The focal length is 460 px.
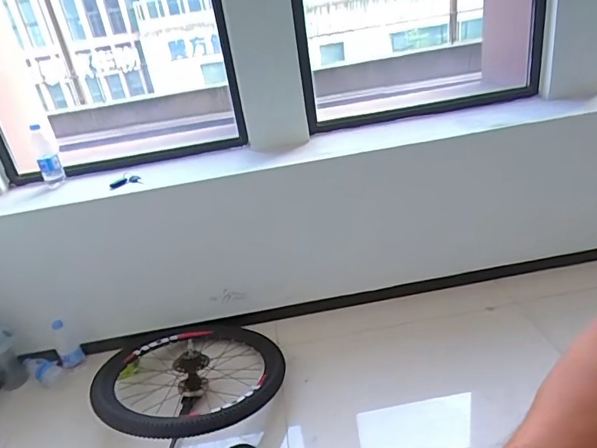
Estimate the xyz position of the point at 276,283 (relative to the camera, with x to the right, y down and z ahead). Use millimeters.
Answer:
(-75, 205, 1595)

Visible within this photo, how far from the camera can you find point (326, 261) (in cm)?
160.8

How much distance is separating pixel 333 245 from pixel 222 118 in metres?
0.78

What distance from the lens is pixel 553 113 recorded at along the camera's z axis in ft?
4.21

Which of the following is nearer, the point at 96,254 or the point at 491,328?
the point at 96,254

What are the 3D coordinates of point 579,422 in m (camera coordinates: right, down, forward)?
(0.204, 0.144, 0.335)

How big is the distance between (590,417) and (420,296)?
1.30m

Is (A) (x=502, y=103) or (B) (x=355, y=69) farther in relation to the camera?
(B) (x=355, y=69)

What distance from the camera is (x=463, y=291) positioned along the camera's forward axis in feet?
5.28

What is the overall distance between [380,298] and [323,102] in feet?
3.40

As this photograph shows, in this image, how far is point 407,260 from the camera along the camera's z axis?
1.61m

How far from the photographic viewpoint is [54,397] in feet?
4.58

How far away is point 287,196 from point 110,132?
1.09 metres

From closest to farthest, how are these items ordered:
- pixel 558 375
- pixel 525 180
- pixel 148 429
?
pixel 558 375, pixel 148 429, pixel 525 180

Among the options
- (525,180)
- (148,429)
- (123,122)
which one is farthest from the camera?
(123,122)

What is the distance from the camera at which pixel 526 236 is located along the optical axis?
5.277ft

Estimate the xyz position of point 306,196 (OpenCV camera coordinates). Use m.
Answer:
(0.026, -0.089, 1.467)

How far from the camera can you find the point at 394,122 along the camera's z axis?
1.52m

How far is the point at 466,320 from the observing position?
5.056 ft

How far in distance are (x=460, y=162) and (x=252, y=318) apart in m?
0.85

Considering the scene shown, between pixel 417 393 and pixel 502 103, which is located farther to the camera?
pixel 417 393

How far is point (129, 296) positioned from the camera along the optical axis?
1.50 meters

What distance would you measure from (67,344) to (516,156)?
5.001 ft
